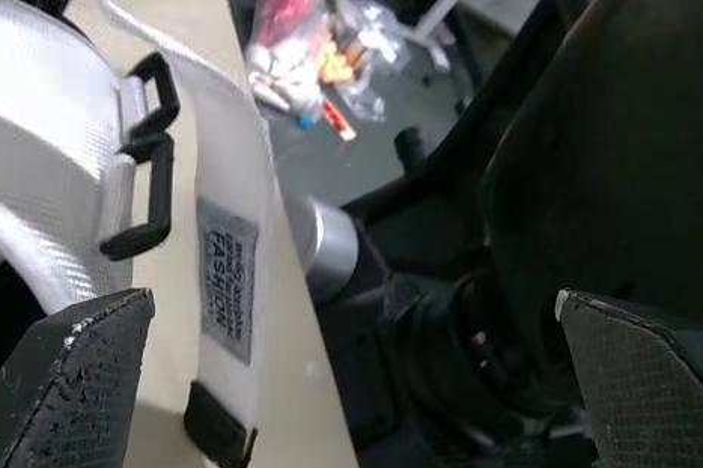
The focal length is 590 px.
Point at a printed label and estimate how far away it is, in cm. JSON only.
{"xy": [228, 235], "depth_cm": 13.5}
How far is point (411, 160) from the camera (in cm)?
63.9
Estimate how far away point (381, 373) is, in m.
0.33
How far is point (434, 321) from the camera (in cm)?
31.7
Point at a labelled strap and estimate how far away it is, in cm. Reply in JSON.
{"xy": [220, 437], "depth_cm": 15.9}
